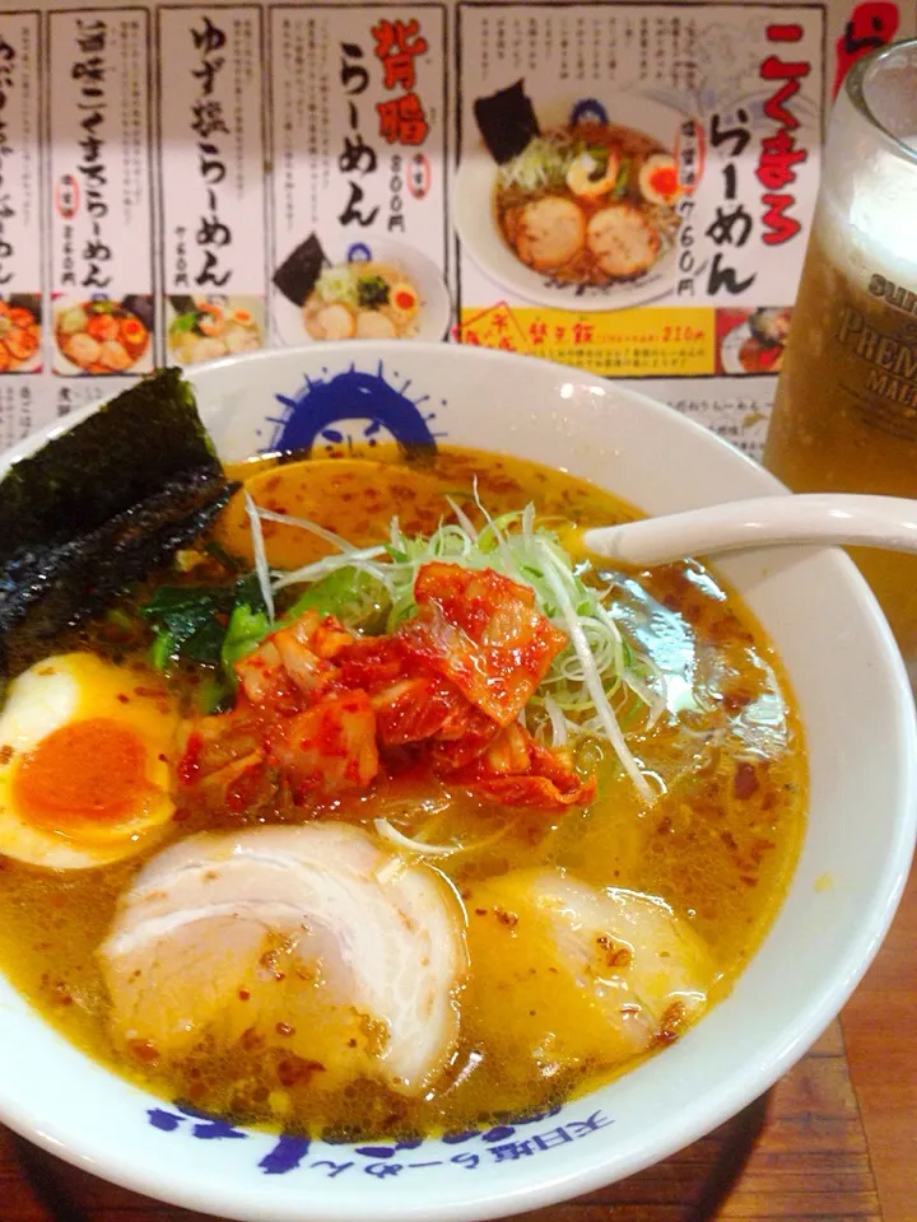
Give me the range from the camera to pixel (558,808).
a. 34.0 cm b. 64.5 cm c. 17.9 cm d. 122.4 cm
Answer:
a
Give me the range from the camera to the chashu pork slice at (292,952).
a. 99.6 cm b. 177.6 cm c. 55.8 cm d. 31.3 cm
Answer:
d
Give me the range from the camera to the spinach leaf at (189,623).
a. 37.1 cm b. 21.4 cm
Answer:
a
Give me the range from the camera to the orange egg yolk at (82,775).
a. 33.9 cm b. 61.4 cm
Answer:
a
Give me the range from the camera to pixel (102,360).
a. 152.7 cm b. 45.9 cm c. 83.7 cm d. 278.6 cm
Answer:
b
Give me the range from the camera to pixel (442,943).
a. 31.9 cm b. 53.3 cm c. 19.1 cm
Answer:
a
